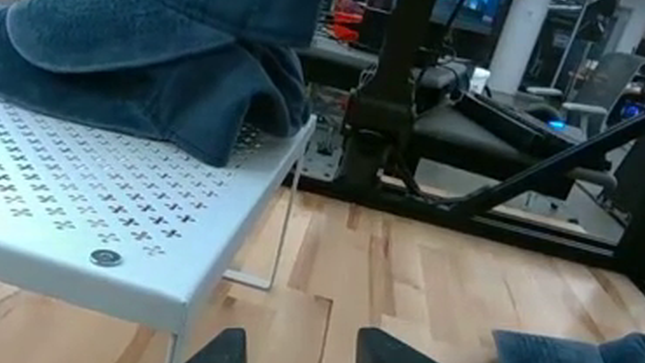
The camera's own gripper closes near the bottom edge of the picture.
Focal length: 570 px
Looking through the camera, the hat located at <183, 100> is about 30 centimetres away.
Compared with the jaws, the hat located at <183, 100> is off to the left.
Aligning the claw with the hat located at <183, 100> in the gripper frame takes 5 centimetres left and 3 centimetres up.
